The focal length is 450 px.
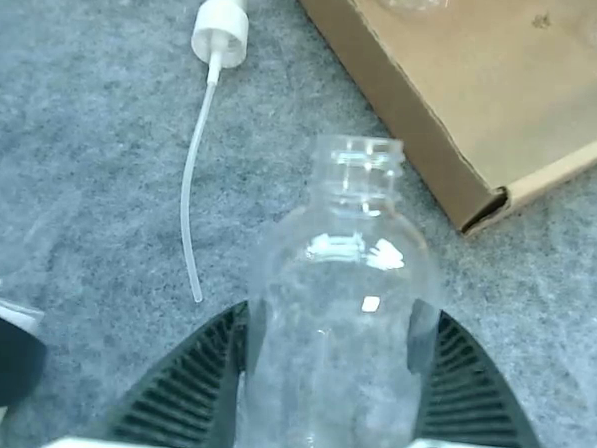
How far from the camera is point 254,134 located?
0.635 ft

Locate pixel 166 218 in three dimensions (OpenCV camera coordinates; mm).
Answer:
(-53, -2, 181)

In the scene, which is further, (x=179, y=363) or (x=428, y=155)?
(x=428, y=155)

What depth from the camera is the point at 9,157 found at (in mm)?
192

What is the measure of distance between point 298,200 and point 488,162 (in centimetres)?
8.1

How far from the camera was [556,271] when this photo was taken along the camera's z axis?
171mm

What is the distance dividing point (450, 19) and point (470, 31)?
11 millimetres

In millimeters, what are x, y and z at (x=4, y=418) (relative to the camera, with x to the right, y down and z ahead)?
(-102, 67, 157)

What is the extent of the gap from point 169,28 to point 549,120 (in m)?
0.18

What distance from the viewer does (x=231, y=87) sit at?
20.2 cm

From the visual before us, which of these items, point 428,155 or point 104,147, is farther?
point 104,147

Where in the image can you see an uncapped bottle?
(341, 279)

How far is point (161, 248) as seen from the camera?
0.18 m

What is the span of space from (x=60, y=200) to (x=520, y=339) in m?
0.18

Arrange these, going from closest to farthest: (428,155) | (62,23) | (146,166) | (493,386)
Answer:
(493,386) → (428,155) → (146,166) → (62,23)

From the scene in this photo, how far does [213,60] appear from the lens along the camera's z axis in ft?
0.63

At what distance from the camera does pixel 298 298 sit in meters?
0.11

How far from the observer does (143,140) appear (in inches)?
7.62
